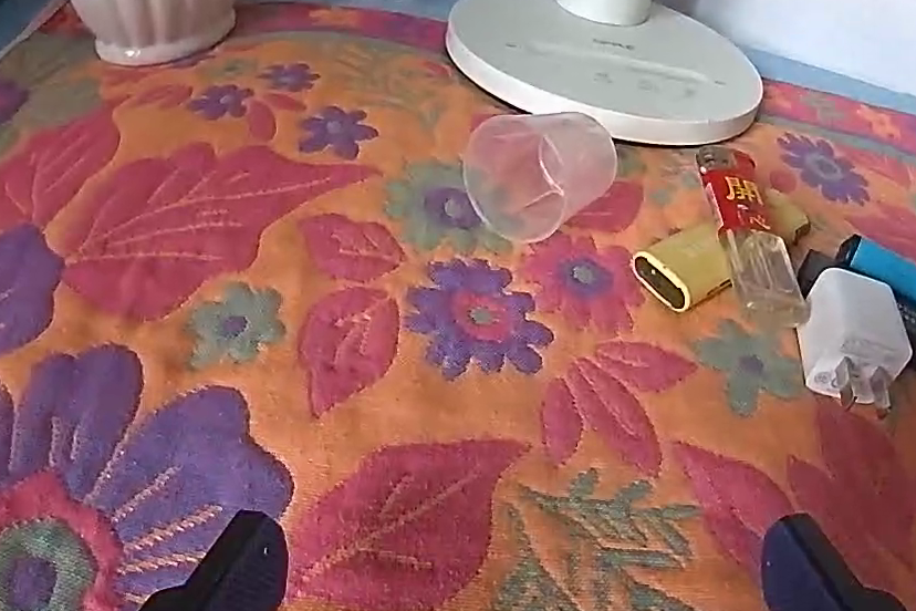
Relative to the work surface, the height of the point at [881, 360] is 0.7 in.
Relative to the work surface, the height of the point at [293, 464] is 0.0 in.
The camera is 5.2 in above the work surface.
